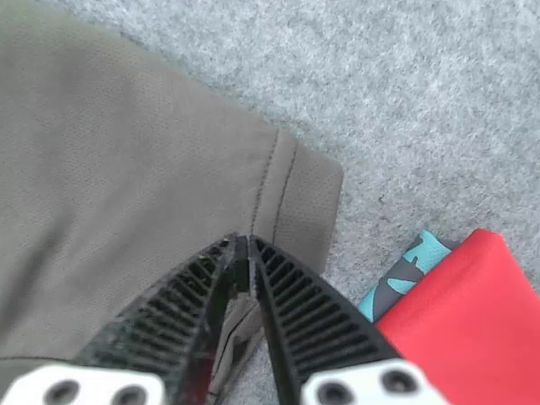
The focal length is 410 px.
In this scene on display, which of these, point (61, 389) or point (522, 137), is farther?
point (522, 137)

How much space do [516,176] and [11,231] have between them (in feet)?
0.674

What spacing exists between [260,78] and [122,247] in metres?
0.083

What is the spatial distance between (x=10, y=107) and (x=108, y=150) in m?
0.038

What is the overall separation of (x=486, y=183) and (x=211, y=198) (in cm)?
11.7

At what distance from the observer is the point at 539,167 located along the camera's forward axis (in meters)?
0.178

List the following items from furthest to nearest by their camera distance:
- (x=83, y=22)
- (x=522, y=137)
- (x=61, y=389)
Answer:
(x=522, y=137), (x=83, y=22), (x=61, y=389)

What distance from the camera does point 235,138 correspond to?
152 mm

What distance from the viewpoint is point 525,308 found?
0.504ft

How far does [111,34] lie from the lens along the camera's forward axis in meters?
0.145

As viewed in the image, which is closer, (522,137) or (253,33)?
(253,33)

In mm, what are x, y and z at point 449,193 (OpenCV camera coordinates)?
(77, -4, 177)

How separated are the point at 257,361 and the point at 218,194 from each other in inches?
3.28

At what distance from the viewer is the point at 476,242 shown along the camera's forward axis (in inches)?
6.13

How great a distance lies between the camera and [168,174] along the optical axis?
0.153 m

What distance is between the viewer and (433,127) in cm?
16.9

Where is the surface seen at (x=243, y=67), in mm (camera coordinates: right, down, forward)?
(-10, -51, 156)

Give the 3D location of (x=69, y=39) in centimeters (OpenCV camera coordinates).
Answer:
(-6.9, -5.7, 14.3)

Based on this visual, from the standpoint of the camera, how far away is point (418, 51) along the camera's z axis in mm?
161

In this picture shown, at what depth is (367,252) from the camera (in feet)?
0.593

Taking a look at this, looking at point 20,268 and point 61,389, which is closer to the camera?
point 61,389

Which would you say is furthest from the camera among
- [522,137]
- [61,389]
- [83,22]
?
[522,137]

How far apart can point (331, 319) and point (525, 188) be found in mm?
135
